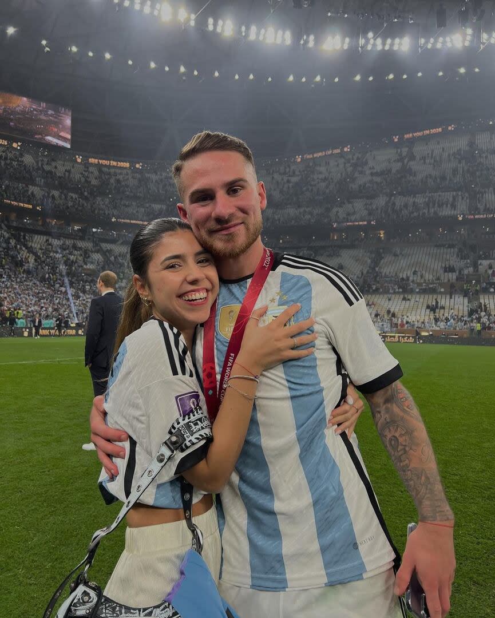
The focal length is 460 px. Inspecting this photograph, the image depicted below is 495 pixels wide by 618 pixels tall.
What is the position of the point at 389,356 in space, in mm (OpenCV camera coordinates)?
(538, 181, 1738)

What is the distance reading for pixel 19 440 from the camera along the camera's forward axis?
632 cm

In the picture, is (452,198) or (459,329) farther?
(452,198)

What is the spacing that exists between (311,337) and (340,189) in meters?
53.5

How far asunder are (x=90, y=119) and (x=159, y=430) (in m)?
56.5

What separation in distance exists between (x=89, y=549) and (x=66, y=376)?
11380 millimetres

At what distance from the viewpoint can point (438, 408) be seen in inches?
330

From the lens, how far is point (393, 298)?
38.3 meters

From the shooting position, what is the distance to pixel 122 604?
4.13 ft

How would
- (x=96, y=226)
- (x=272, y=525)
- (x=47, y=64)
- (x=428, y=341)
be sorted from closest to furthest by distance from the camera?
1. (x=272, y=525)
2. (x=428, y=341)
3. (x=47, y=64)
4. (x=96, y=226)

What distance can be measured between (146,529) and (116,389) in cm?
45

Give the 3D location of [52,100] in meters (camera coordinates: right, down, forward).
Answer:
(-19.25, -20.58, 45.38)

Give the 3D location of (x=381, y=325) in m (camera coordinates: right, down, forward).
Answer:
(9.66, 1.22, 33.09)

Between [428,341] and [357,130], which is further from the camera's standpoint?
[357,130]

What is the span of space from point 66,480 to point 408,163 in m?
51.9

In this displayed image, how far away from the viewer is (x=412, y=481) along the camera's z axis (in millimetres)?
1663

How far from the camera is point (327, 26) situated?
37125 mm

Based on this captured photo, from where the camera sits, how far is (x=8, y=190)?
44.4 meters

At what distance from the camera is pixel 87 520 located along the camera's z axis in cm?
404

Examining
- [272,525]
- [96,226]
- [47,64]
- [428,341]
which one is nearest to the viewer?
[272,525]

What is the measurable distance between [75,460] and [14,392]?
4889 millimetres

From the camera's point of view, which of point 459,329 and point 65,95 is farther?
point 65,95

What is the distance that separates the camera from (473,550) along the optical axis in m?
3.49
